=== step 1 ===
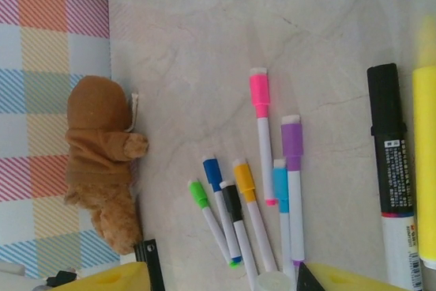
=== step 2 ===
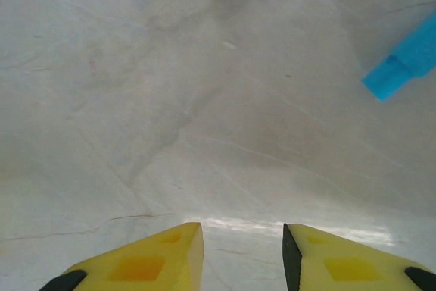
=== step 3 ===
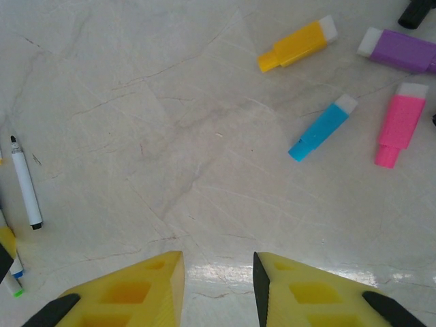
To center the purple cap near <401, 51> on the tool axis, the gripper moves 84 millimeters right and 65 millimeters up.
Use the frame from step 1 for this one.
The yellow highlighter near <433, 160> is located 121 millimeters from the end effector's fingertips.
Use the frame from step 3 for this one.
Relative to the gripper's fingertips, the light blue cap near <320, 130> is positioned 53 millimeters right, 27 millimeters up and 65 millimeters forward.
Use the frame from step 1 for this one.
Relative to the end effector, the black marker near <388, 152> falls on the right.
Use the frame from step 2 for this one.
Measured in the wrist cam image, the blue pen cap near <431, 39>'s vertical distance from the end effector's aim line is 59 millimeters up.
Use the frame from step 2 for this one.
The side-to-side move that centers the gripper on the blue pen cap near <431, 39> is 47 millimeters right.
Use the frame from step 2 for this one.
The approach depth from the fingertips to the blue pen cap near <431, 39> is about 9 millimeters.
